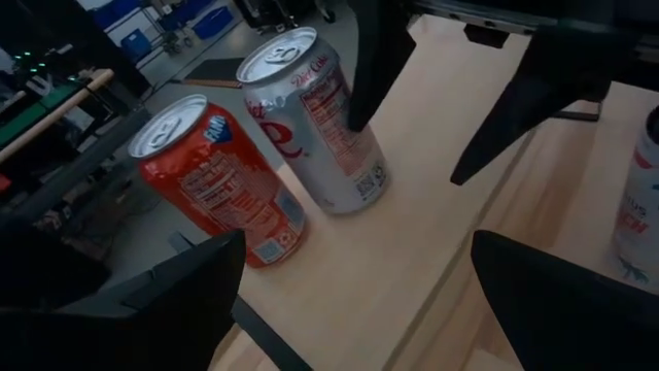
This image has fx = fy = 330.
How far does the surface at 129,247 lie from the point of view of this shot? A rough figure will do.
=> approx. 7 ft
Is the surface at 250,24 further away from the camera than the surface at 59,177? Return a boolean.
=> true
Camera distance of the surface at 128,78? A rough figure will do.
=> approx. 11 ft
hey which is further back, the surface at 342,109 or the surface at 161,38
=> the surface at 161,38
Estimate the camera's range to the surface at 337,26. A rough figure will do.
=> approx. 9 ft
